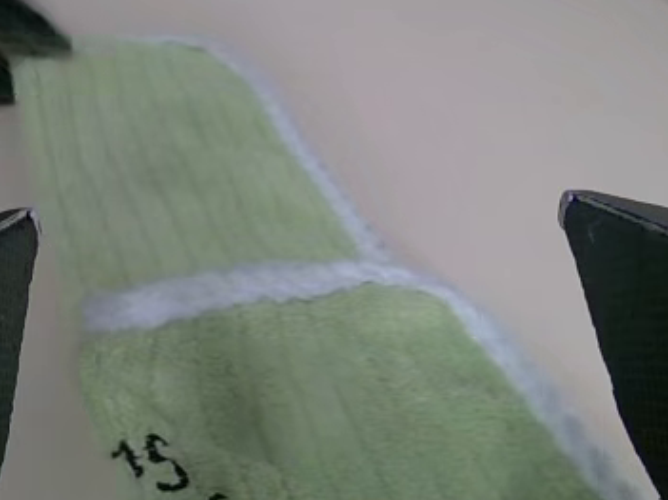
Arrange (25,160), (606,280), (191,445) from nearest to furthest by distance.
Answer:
(606,280)
(191,445)
(25,160)

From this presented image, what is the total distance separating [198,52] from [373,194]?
0.112m

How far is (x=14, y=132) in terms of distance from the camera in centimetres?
26.8

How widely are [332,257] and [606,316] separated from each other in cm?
16.2

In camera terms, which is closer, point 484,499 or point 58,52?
point 484,499

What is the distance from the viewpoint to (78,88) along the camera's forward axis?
29.5 centimetres

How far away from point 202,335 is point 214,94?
13.0cm

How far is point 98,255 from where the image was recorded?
235 mm

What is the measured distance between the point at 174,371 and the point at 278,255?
59 mm

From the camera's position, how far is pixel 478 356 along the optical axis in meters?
0.237

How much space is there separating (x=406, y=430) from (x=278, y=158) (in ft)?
0.408

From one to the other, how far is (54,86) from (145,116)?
0.041 meters

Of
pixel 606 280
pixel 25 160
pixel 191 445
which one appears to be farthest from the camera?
pixel 25 160

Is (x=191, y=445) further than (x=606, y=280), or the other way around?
(x=191, y=445)

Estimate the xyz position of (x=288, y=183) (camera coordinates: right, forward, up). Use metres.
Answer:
(-0.017, 0.282, 0.025)

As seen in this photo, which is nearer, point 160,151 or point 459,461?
point 459,461

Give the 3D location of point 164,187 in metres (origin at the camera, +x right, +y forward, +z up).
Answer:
(-0.061, 0.265, 0.023)

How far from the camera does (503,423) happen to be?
22.1cm

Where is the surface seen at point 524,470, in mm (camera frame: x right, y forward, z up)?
(49, 210, -57)

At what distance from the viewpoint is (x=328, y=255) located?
257mm

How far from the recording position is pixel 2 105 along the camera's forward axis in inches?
10.91

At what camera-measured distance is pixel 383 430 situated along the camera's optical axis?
0.206 m

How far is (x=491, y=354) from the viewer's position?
0.238m
